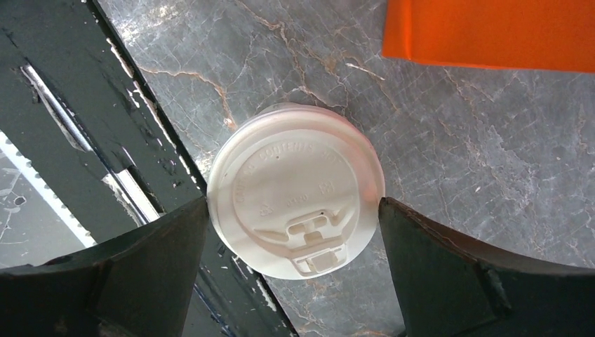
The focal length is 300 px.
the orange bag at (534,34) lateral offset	Right: 7 centimetres.
